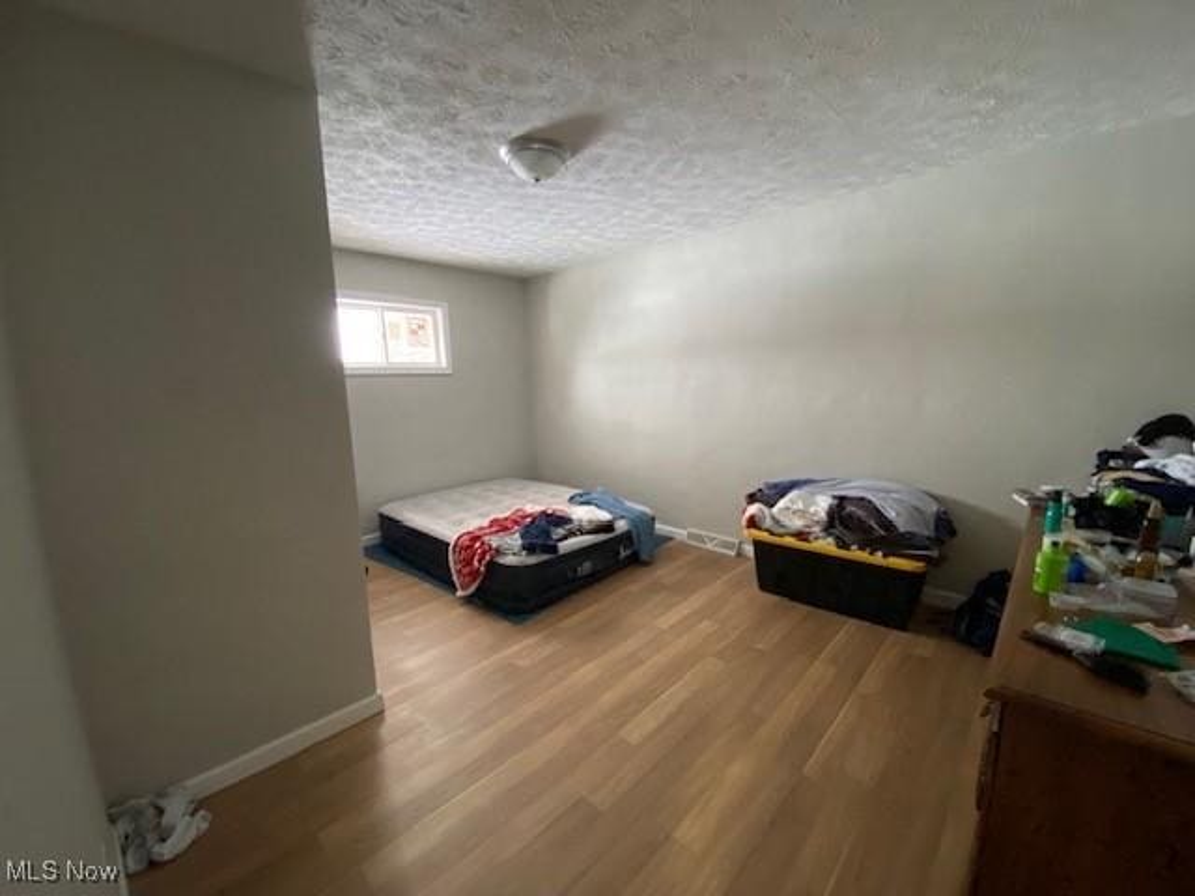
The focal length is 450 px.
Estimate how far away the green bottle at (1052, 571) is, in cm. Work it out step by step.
Edges: (1052, 538), (1047, 596)
True size ≈ 15.2 cm
Apparent size = √((1052 − 1047)² + (596 − 538)²) = 58 px
Depth = focal length × true size ÷ apparent size = 450 × 15.2 ÷ 58 = 117.9 cm
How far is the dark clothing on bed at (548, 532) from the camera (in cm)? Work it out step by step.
Edges: (518, 532), (567, 532)
True size ≈ 31.2 cm
Apparent size = 567 − 518 = 49 px
Depth = focal length × true size ÷ apparent size = 450 × 31.2 ÷ 49 = 286.5 cm
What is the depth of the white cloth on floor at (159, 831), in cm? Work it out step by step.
Edges: (119, 848), (210, 813)
True size ≈ 29.2 cm
Apparent size = √((210 − 119)² + (848 − 813)²) = 97 px
Depth = focal length × true size ÷ apparent size = 450 × 29.2 ÷ 97 = 135.5 cm
